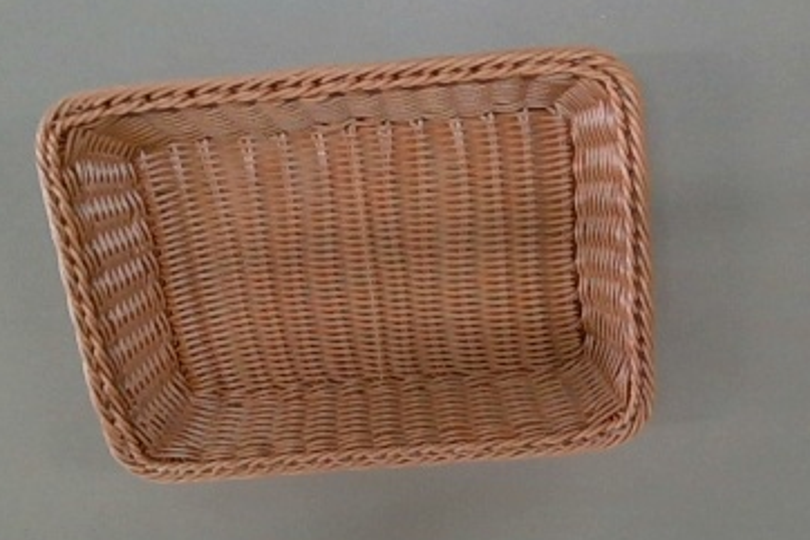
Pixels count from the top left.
The brown basket has a width of 23 cm.
The maximum extent of the brown basket is roughly 34 cm.
Measured from the camera, the brown basket is 56 cm away.
